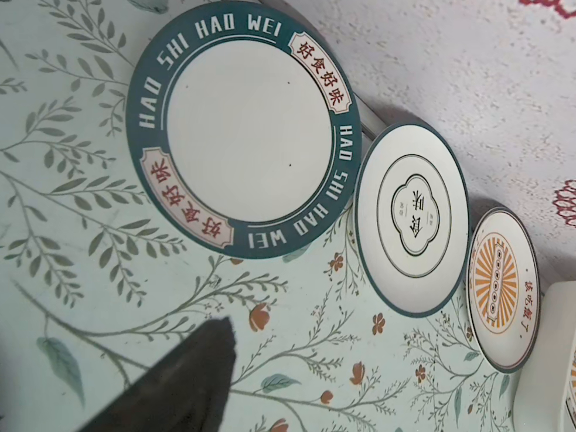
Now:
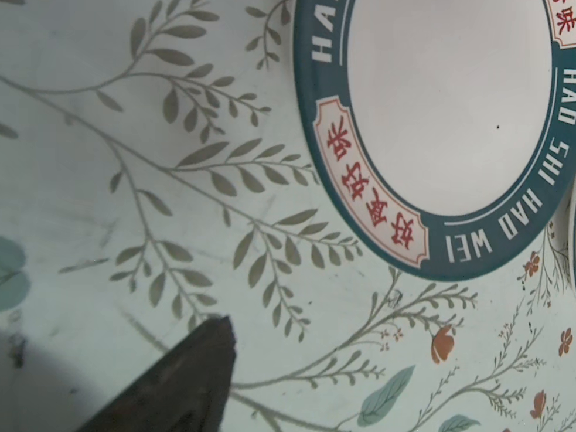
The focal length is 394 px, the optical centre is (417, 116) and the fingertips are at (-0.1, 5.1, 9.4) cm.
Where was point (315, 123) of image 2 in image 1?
[141, 160]
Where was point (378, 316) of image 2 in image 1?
[202, 293]
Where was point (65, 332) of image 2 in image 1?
out of view
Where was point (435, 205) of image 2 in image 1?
[239, 214]
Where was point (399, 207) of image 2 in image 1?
[210, 214]
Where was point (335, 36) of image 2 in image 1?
[157, 114]
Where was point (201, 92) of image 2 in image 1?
[69, 150]
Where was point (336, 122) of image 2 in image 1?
[158, 161]
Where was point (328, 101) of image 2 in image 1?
[152, 149]
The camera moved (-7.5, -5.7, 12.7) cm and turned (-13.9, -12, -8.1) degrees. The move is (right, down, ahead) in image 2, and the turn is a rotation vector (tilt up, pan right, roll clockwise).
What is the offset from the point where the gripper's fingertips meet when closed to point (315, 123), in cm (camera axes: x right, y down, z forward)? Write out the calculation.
Match in image 1: (141, 160)
Lens distortion: small
With the camera's turn undone = (141, 160) rotated by (13.9, 12, 8.1) degrees = (250, 34)
Shift in y = 34 - 123 = -89 px
Pixels from centre = 34 - 116 = -82 px
Depth = (focal length * move down - pixels from centre * move ahead) / shift = (394 * (-5.7) - (-82) * 12.7) / (-89) = (-2245.8 - (-1041.4)) / (-89) = -1204.4 / (-89) = 13.5 cm
Right of the camera = (x - centre x) * depth / focal length = (315 - 417) * 13.5 / 394 = -3.5 cm
Down from the camera = (y - centre y) * depth / focal length = (123 - 116) * 13.5 / 394 = 0.2 cm
Offset = (right, down, depth) - fingertips = (-3.5, 0.2, 13.5) - (-0.1, 5.1, 9.4) = (-3.4, -4.9, 4.1) cm
Would closing now pinch that exact spot? no
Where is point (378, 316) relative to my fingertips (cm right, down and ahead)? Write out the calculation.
Match in image 1: (202, 293)
Lens distortion: small
With the camera's turn undone = (202, 293) rotated by (13.9, 12, 8.1) degrees = (296, 156)
Shift in y = 156 - 316 = -160 px
Pixels from centre = 156 - 116 = 40 px
Depth = (focal length * move down - pixels from centre * move ahead) / shift = (394 * (-5.7) - 40 * 12.7) / (-160) = (-2245.8 - 508) / (-160) = -2753.8 / (-160) = 17.2 cm
Right of the camera ~ -1.6 cm
Down from the camera ~ 8.2 cm
Offset = (right, down, depth) - fingertips = (-1.6, 8.2, 17.2) - (-0.1, 5.1, 9.4) = (-1.5, 3.1, 7.8) cm
Would closing now pinch that exact spot? no
